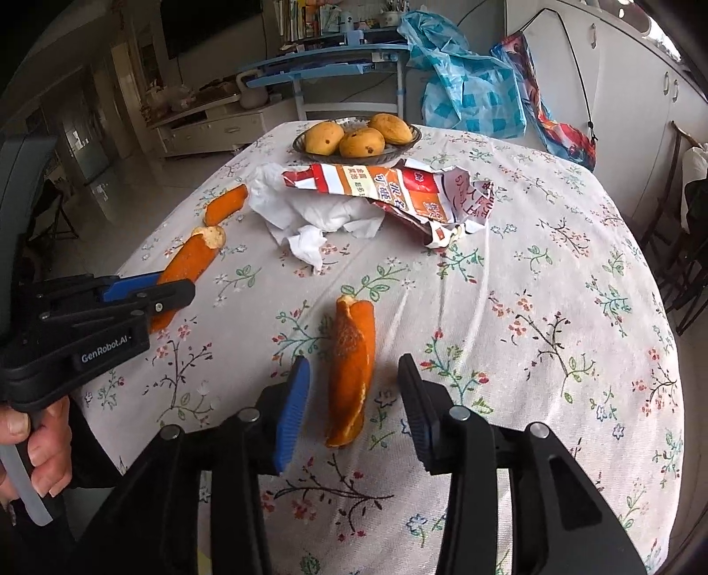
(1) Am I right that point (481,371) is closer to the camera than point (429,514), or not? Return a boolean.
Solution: false
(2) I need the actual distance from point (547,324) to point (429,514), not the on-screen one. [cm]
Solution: 12.0 centimetres
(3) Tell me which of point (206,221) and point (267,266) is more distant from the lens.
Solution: point (206,221)
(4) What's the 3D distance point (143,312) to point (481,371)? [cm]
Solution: 16.4 centimetres
